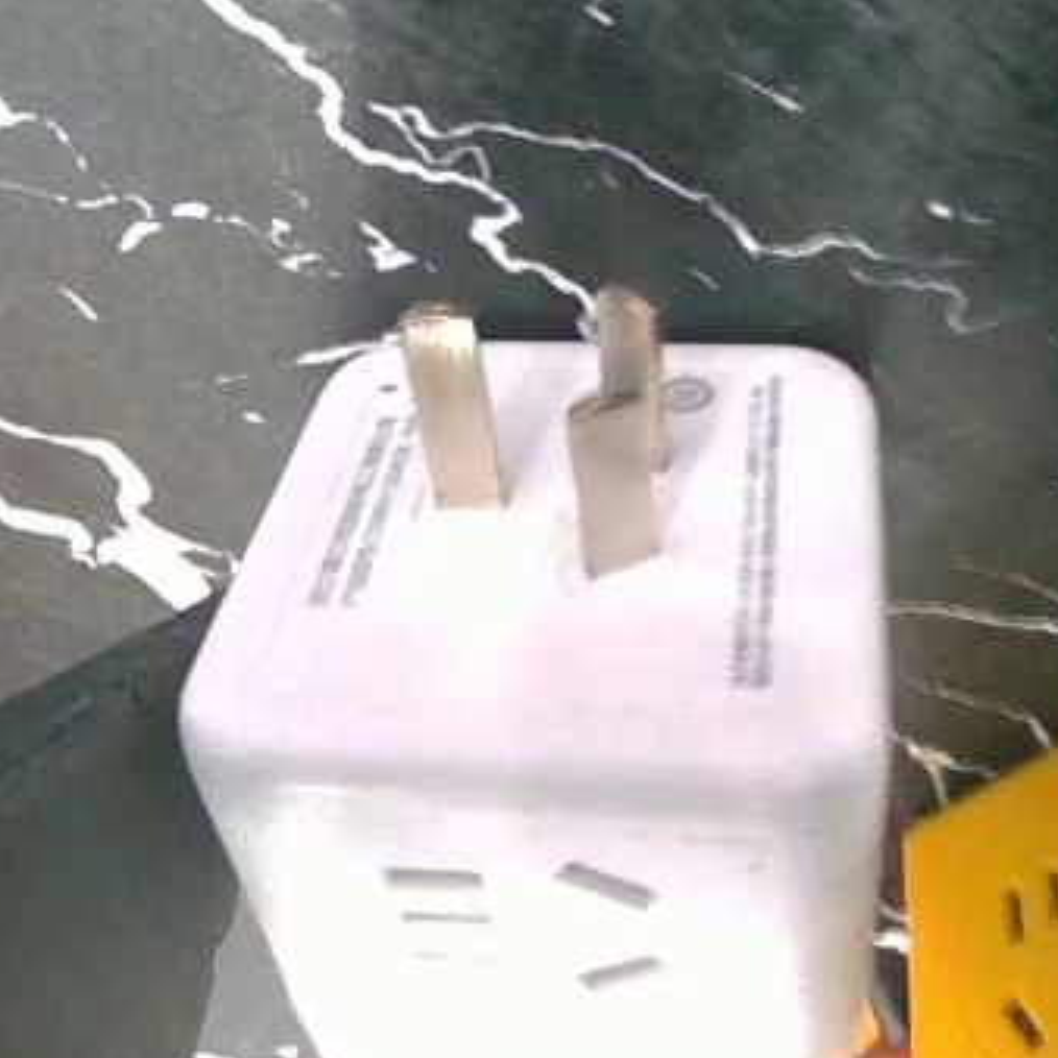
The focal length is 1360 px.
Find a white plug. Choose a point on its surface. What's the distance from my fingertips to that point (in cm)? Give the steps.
Where the fingertips would meet: at (676, 621), depth ≈ 14.9 cm
White plug: at (533, 705), depth ≈ 10.8 cm
Forward = object depth − fingertip depth = 10.8 − 14.9 = -4.1 cm
Right of the fingertips ≈ -1.1 cm
Down from the fingertips ≈ 0.2 cm
Total distance = √(forward² + right² + down²) = √((-4.1)² + (-1.1)² + 0.2²) = 4.2 cm
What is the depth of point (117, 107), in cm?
13.1
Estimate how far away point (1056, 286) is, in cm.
13.6
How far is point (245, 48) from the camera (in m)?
0.126
